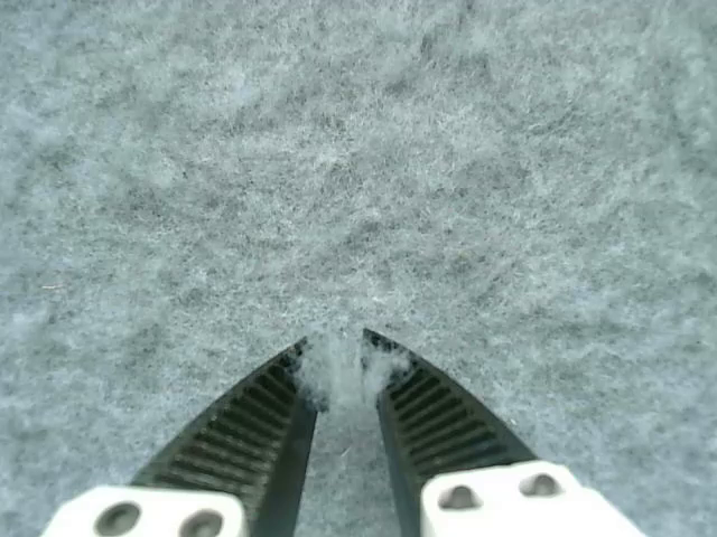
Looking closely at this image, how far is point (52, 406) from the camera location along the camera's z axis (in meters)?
0.144

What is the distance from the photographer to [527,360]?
13.5 centimetres

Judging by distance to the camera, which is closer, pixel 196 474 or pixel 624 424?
pixel 196 474

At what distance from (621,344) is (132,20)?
0.554 feet

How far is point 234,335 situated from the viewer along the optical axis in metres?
0.142

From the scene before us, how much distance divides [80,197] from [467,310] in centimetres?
11.7

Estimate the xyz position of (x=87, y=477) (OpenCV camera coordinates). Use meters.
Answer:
(-0.076, 0.058, 0.141)

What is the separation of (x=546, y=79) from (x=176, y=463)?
0.133 metres

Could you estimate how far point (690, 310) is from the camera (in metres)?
0.134

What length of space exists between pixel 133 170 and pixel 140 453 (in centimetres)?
8.1

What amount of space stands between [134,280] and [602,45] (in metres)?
0.149

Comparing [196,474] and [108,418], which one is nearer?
[196,474]

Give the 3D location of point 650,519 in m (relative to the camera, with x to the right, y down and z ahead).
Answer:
(0.075, 0.065, 0.130)

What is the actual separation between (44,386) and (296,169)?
0.311 feet

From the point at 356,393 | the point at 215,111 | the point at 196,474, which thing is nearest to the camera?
the point at 196,474

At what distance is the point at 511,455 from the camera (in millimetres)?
85

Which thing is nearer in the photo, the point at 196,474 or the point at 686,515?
the point at 196,474

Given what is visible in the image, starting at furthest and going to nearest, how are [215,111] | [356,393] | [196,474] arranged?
1. [215,111]
2. [356,393]
3. [196,474]

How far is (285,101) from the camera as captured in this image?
0.484 feet

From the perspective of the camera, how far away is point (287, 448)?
9.7 centimetres

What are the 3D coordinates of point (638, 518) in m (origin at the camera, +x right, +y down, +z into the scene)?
(0.072, 0.064, 0.130)

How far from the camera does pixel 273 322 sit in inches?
5.57

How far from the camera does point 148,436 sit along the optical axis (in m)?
0.142
